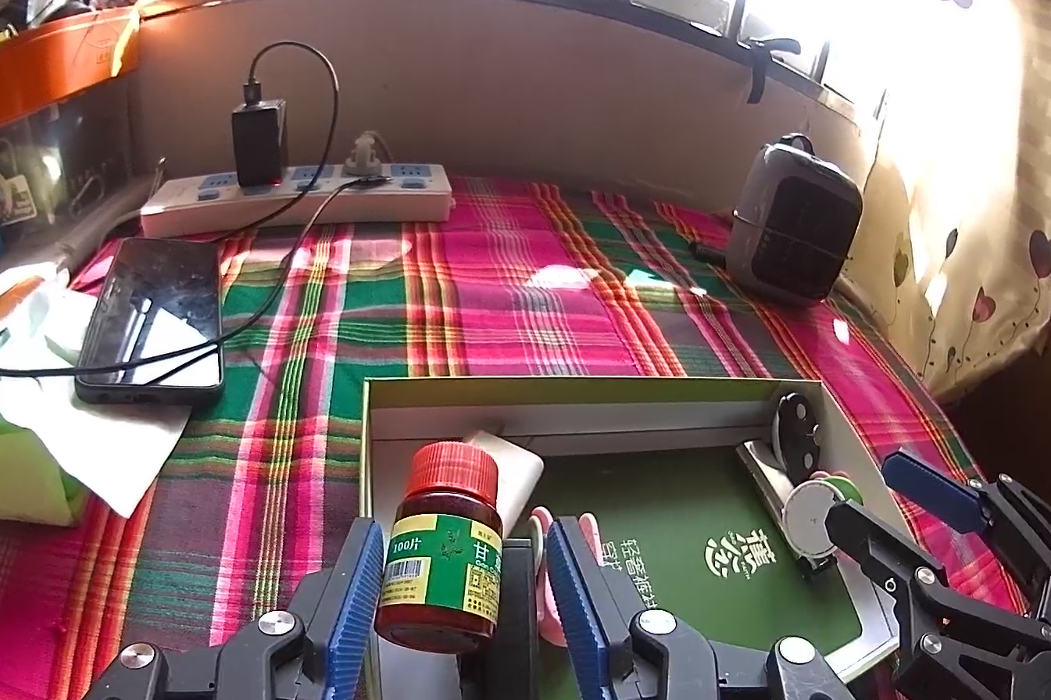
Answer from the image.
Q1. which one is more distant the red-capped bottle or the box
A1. the box

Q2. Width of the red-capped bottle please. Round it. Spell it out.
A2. three centimetres

